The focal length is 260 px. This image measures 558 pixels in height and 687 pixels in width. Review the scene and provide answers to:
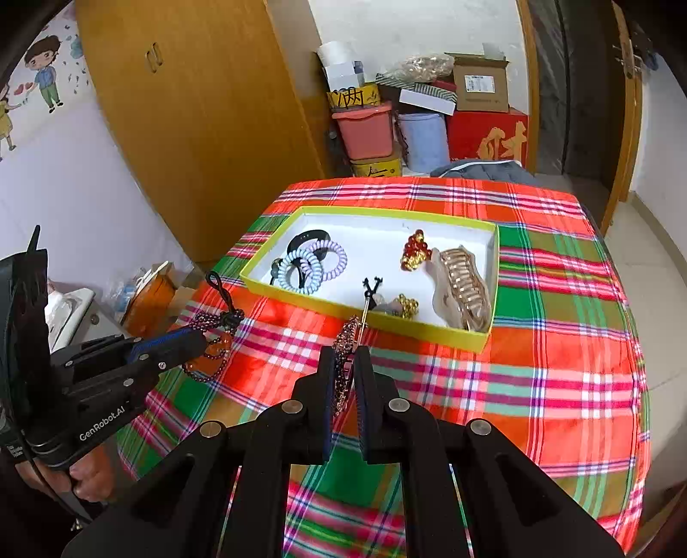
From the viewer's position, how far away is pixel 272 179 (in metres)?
0.816

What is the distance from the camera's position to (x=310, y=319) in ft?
0.913

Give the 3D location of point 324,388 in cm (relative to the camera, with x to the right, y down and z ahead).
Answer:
(-0.6, 3.4, 8.5)

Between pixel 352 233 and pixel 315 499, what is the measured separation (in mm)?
315

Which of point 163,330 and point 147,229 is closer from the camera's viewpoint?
point 163,330

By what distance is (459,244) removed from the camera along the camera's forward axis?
0.972 ft

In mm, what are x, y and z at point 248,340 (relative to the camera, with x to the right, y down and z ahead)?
(-104, 59, 280)

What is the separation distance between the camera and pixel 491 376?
0.189 m

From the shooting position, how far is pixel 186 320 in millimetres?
327

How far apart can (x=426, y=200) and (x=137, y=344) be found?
1.316 ft

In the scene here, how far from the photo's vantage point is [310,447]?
0.063 meters

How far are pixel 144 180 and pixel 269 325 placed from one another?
1.064 meters

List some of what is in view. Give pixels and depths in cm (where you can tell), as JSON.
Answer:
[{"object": "pinkish beaded bracelet", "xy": [345, 339]}, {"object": "wooden wardrobe", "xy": [193, 128], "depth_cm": 66.2}, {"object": "yellow-rimmed white tray", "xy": [427, 335], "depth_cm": 21.7}]

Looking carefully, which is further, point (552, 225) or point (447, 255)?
point (552, 225)

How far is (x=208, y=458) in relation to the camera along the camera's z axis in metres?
0.051

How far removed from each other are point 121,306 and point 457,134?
4.787ft

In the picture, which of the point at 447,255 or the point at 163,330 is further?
the point at 163,330

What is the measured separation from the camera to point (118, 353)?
0.132m
